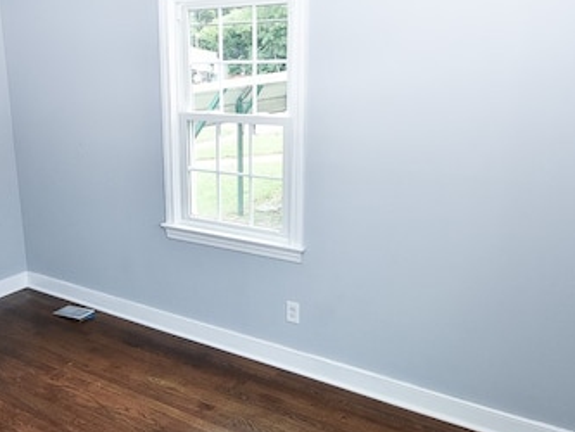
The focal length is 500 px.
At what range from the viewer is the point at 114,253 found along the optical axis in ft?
10.9

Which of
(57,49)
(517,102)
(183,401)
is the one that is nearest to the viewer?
(517,102)

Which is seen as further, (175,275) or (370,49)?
(175,275)

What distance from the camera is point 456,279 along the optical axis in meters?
2.30

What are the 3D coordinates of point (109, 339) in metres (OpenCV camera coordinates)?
(-1.11, 0.76, 3.15)

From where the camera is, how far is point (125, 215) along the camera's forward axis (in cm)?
320

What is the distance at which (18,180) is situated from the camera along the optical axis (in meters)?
3.58

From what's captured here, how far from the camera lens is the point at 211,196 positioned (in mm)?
2965

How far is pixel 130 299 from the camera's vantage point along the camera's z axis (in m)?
3.36

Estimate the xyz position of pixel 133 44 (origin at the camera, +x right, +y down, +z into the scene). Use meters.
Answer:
(-0.90, -1.01, 2.84)

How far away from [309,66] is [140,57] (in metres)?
1.09

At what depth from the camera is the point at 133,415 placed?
248 cm

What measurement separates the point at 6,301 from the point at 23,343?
652mm

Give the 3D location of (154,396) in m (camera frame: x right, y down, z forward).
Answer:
(-0.68, 0.91, 2.63)

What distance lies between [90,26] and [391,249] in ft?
7.23

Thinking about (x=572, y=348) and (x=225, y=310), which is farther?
(x=225, y=310)

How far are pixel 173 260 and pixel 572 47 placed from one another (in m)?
2.33

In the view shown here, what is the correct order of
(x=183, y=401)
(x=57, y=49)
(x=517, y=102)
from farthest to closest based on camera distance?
1. (x=57, y=49)
2. (x=183, y=401)
3. (x=517, y=102)

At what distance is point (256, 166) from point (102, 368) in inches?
55.9

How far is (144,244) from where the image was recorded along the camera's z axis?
10.4ft

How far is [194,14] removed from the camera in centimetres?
271

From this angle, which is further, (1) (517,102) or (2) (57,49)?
(2) (57,49)

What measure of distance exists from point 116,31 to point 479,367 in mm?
2631
